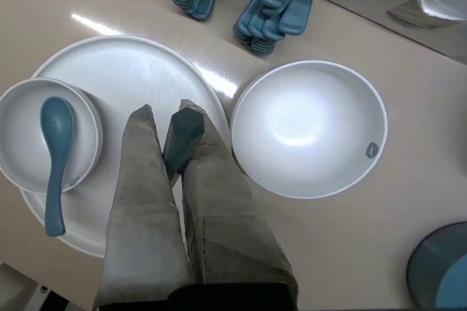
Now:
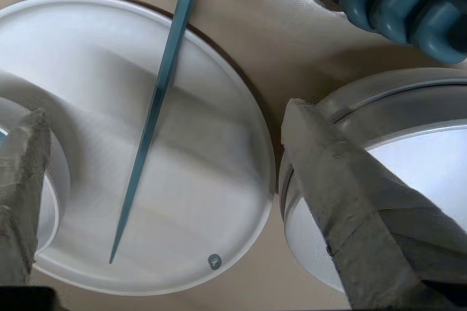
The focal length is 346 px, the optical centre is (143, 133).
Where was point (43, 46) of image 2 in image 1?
[93, 71]
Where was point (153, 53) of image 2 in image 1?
[156, 72]
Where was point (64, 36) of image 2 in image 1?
[106, 65]
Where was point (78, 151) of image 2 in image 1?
[105, 141]
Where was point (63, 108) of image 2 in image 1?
[99, 111]
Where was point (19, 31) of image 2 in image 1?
[80, 62]
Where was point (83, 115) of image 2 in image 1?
[111, 115]
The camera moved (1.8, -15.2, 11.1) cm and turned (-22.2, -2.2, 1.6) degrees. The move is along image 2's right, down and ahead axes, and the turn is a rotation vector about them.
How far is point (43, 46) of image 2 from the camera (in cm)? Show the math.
In image 1: (93, 71)
Lens distortion: small
Without the rotation = (93, 71) rotated by (22.2, 2.2, -1.6) degrees = (96, -84)
Disparity in y = -84 - 46 = -130 px
Pixels from centre = -84 - 133 = -217 px
Depth = (focal length * move down - pixels from centre * move ahead) / disparity = (346 * (-15.2) - (-217) * 11.1) / (-130) = (-5259.2 - (-2408.7)) / (-130) = -2850.5 / (-130) = 21.9 cm
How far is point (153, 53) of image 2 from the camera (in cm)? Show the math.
In image 1: (156, 72)
Lens distortion: small
Without the rotation = (156, 72) rotated by (22.2, 2.2, -1.6) degrees = (169, -86)
Disparity in y = -86 - 53 = -139 px
Pixels from centre = -86 - 133 = -219 px
Depth = (focal length * move down - pixels from centre * move ahead) / disparity = (346 * (-15.2) - (-219) * 11.1) / (-139) = (-5259.2 - (-2430.9)) / (-139) = -2828.3 / (-139) = 20.3 cm
